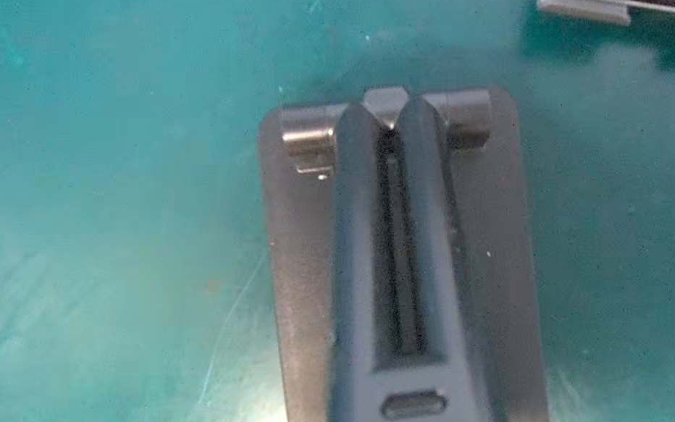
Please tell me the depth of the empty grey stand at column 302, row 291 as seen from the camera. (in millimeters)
126
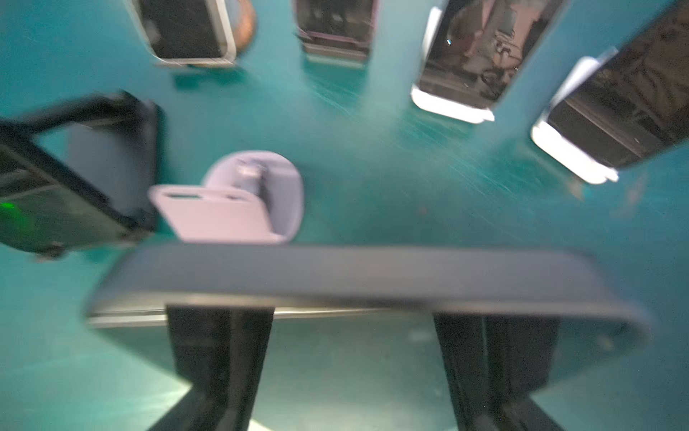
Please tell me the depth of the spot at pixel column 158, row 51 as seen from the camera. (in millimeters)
210
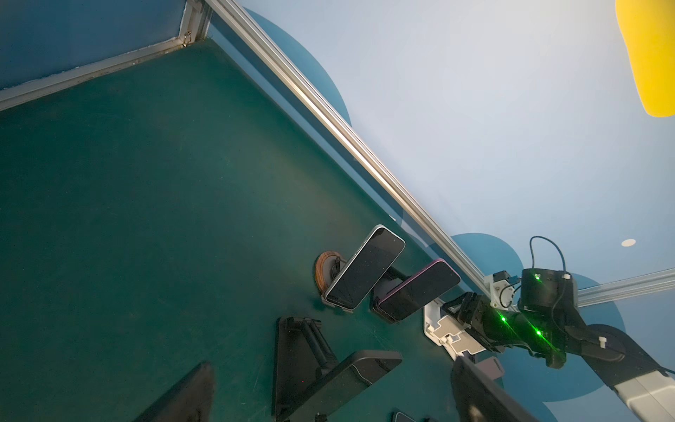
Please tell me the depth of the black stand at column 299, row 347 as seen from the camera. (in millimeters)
322
